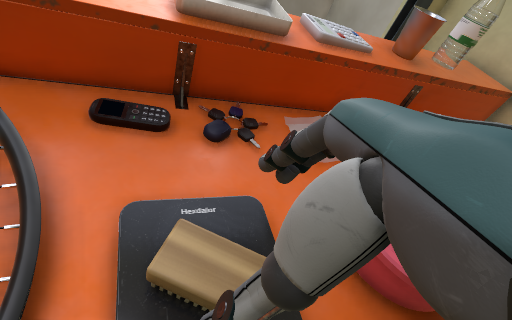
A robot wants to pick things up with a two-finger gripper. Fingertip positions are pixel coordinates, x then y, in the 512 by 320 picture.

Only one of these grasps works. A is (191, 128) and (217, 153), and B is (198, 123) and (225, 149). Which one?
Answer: B

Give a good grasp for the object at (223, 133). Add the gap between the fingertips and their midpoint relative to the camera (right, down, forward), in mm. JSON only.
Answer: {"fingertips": [[204, 122], [232, 145]], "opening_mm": 64, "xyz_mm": [-62, -43, 461]}

